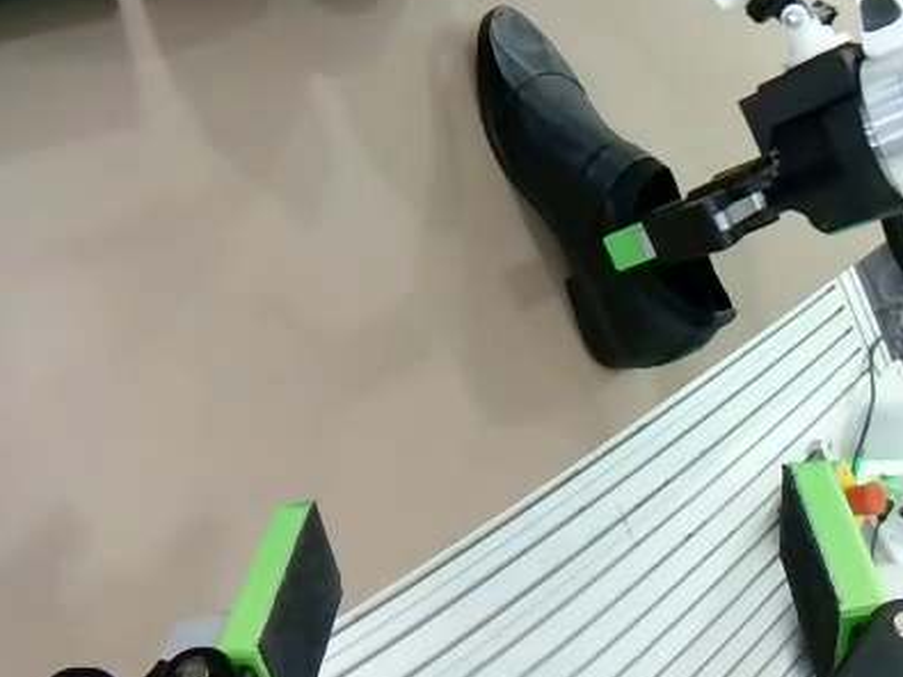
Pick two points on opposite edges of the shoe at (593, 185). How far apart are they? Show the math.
Actual size ≈ 27.3 cm
Opposite edges: (507, 6), (675, 357)
Size in pixels = √((675 - 507)² + (357 - 6)²) = 389 px
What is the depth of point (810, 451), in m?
0.912
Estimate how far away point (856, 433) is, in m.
0.975
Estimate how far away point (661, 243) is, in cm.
45.4
